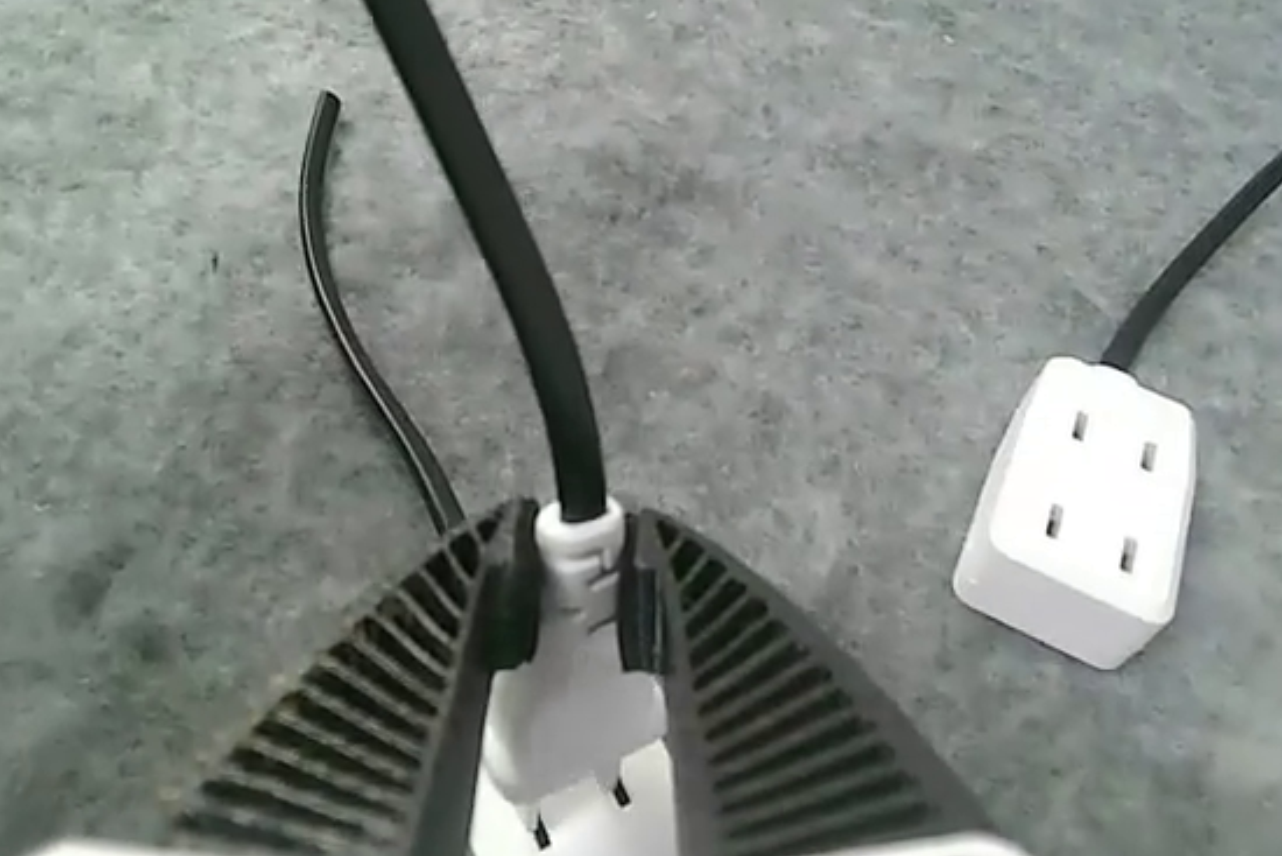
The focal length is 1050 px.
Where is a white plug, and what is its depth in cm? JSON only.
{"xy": [1071, 556], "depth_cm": 16.3}
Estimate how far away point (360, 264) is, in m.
0.215
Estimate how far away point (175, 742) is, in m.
0.163
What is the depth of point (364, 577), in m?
0.179
